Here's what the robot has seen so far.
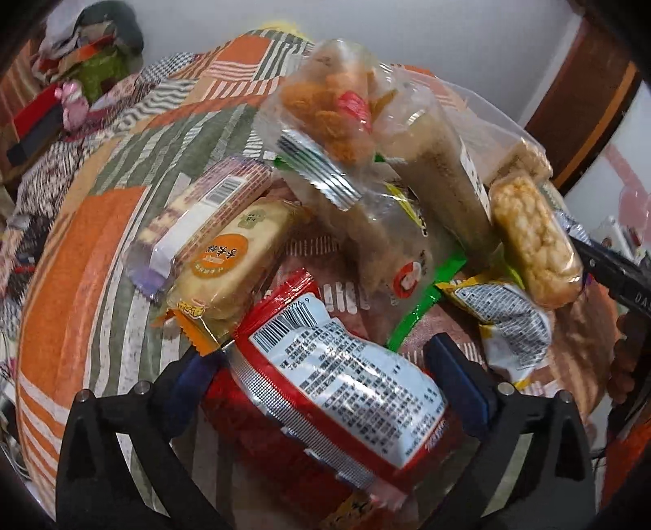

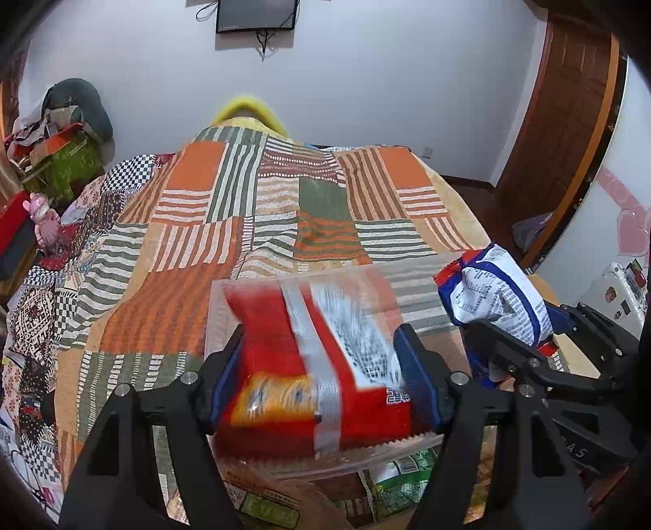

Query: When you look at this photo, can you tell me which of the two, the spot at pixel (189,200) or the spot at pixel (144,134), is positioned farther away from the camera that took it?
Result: spot at pixel (144,134)
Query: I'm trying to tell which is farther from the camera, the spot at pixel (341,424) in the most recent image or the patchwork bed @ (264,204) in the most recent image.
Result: patchwork bed @ (264,204) in the most recent image
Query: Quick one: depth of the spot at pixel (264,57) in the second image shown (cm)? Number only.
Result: 95.4
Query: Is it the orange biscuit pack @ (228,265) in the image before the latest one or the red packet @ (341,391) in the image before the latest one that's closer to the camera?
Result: red packet
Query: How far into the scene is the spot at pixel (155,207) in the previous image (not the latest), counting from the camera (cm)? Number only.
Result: 14.4
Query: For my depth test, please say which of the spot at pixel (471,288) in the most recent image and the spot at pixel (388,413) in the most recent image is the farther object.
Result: spot at pixel (471,288) in the most recent image
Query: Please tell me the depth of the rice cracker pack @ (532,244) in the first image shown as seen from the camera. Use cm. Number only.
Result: 9.3
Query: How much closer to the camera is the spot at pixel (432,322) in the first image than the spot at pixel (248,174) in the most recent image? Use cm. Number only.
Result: 37.4
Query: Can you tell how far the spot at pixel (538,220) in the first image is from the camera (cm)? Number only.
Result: 9.3
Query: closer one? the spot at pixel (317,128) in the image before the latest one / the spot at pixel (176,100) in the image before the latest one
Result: spot at pixel (317,128) in the image before the latest one
